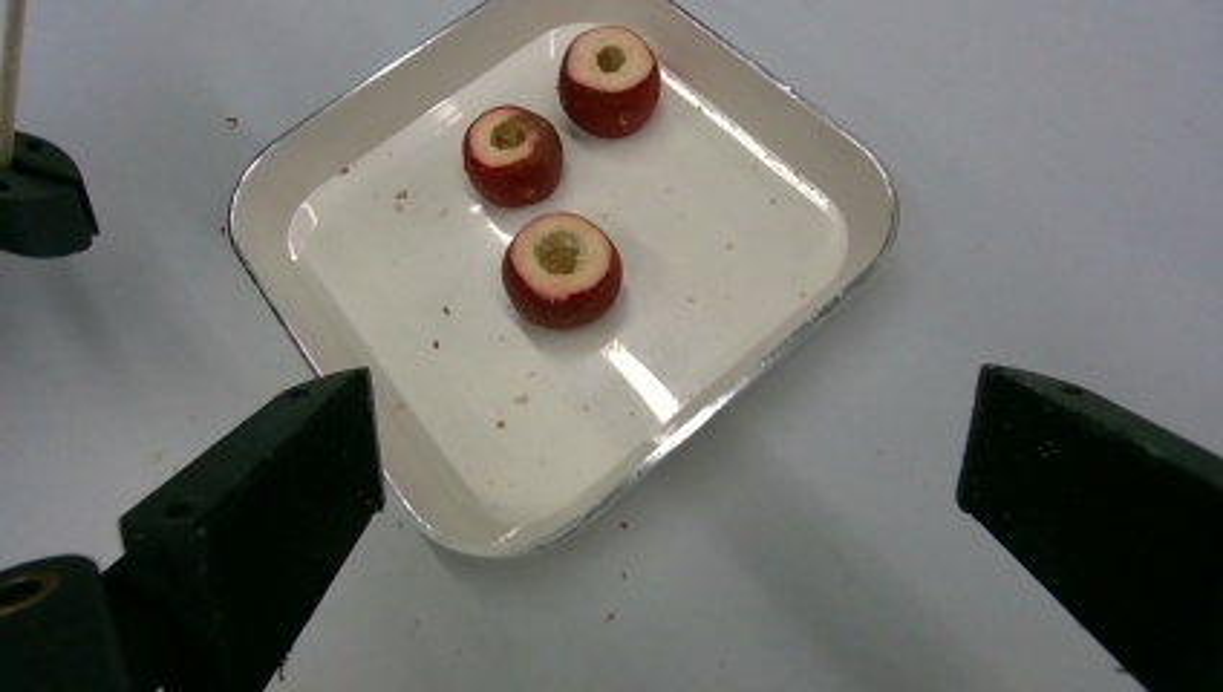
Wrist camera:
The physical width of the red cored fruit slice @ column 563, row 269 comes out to 0.030 m.
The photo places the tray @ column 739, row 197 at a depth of 0.184 m.
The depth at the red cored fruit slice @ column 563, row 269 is 0.163 m.
